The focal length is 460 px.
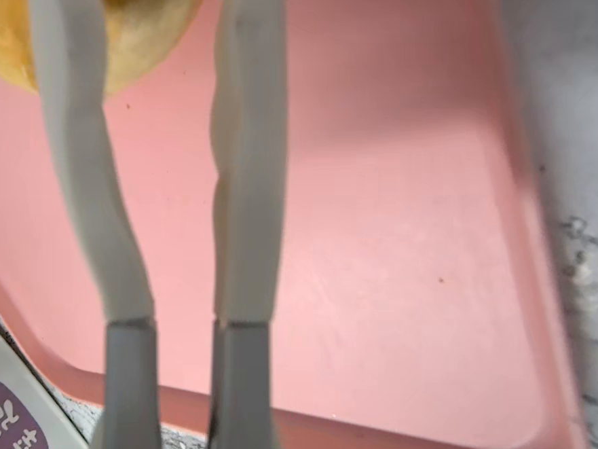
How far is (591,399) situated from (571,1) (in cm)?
8.8

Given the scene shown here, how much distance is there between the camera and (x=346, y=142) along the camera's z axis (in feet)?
0.372

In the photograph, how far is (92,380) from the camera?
247mm

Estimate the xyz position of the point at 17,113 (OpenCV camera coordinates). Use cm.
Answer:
(-10.8, -4.0, 15.4)

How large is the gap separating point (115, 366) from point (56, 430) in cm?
31.2

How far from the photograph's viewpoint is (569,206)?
0.108 metres

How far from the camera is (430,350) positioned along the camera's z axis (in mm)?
138

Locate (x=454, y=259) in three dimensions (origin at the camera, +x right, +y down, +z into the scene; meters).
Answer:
(0.034, 0.007, 0.120)

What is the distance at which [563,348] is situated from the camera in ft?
0.358

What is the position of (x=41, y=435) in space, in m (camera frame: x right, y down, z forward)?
(-0.184, 0.144, 0.296)

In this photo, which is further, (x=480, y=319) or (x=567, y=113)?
(x=480, y=319)

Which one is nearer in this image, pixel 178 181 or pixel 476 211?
pixel 476 211

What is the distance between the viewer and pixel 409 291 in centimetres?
13.0

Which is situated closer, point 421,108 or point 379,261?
point 421,108

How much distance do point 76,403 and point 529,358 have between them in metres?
0.286

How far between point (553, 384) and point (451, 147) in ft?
0.195

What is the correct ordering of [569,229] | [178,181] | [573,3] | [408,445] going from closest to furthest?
[573,3]
[569,229]
[178,181]
[408,445]

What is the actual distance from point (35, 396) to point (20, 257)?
14.0 centimetres

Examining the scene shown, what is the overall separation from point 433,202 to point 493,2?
0.041 m

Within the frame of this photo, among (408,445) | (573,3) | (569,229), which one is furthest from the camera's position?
(408,445)

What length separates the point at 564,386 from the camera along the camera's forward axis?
0.117 m

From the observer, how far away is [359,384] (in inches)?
6.19

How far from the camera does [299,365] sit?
165mm
